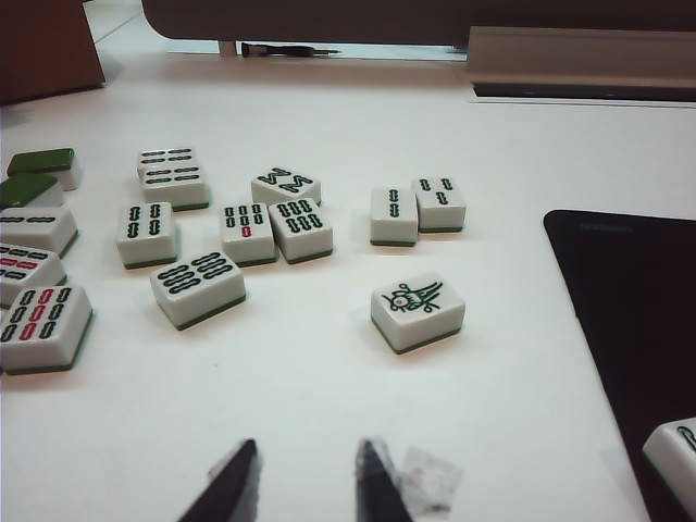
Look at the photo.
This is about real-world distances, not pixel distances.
How far is pixel 585,368 located from pixel 586,497?
7.4 centimetres
Of pixel 585,368 and pixel 16,134, is the latter farther from the camera?
Yep
Of pixel 620,119 and pixel 488,311, which lies nearer to the camera?
Pixel 488,311
Which sits further from the lens, pixel 586,497 or pixel 622,38?
Pixel 622,38
